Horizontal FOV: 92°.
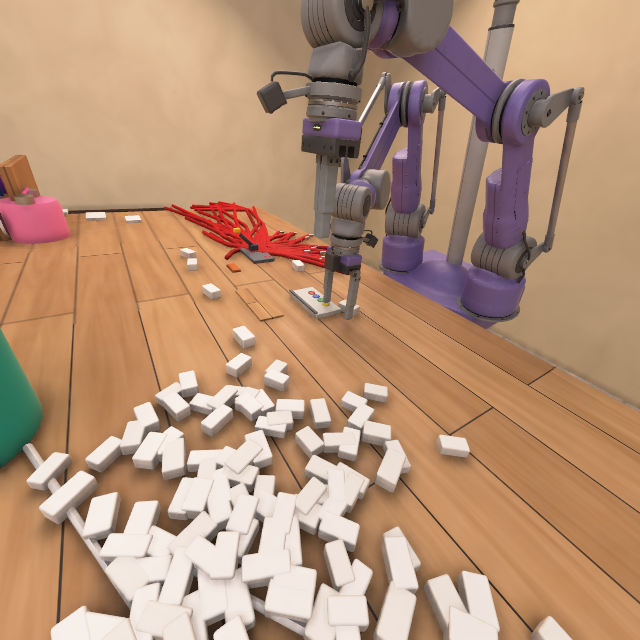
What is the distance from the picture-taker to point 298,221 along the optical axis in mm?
3174

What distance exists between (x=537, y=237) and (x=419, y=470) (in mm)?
2031

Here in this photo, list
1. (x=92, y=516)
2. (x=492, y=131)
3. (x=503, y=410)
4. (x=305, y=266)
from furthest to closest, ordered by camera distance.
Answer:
(x=305, y=266) > (x=492, y=131) > (x=503, y=410) > (x=92, y=516)

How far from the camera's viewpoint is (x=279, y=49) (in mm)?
2377

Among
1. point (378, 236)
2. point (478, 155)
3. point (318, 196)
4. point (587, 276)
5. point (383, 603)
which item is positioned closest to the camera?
point (383, 603)

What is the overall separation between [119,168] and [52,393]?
2.332 metres

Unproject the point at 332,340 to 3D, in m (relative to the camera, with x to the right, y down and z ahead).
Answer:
(0.027, 0.045, 0.668)

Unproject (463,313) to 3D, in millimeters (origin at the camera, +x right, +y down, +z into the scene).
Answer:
(415, -19, 887)

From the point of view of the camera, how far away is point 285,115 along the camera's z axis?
8.613 ft

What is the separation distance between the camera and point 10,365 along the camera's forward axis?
1.232 ft

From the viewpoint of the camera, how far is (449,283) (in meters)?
0.970

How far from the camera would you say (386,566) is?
31.4 centimetres

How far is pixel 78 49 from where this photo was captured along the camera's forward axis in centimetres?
183.4

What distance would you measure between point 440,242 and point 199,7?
2320mm

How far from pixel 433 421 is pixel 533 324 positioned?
195.5 centimetres

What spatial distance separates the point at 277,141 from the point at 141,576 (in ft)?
9.886

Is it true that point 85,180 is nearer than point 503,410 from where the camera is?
No

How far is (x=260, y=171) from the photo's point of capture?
2.733 metres

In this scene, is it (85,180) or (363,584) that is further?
(85,180)

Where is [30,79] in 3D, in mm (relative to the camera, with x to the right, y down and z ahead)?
(-1688, -1402, 1791)

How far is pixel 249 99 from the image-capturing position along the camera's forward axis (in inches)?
95.57

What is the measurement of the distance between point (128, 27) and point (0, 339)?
2524 mm

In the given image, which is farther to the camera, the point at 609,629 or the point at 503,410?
the point at 503,410
